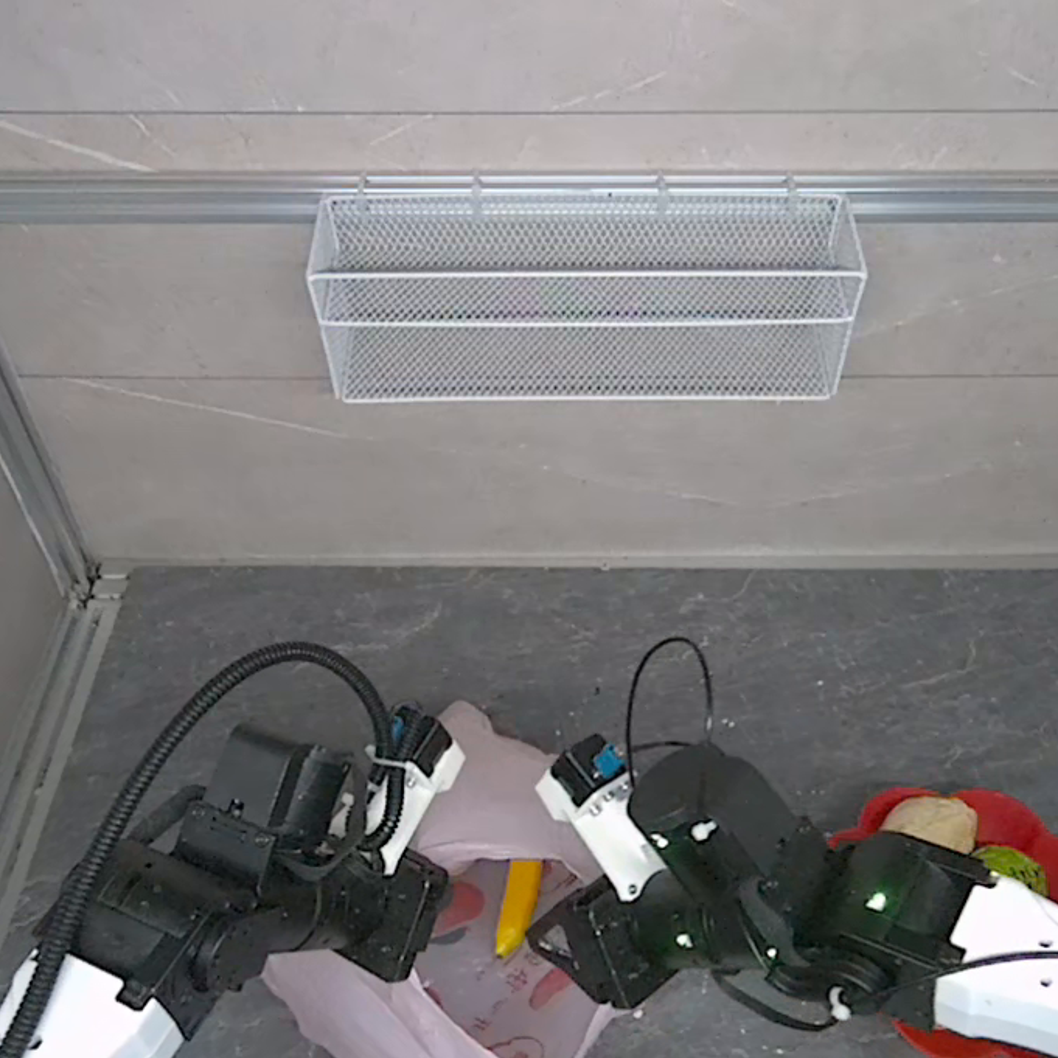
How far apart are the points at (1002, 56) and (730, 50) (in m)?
0.208
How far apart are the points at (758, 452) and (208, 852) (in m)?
0.780
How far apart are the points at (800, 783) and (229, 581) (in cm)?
63.8
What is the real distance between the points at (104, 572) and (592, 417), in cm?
57.2
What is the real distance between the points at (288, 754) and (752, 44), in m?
0.655
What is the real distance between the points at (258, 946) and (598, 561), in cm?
77.0
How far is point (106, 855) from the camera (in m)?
0.496
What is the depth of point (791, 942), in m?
0.551
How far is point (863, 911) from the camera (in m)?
0.527
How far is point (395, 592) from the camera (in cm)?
122.6
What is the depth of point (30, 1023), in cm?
46.3
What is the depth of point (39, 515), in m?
1.184
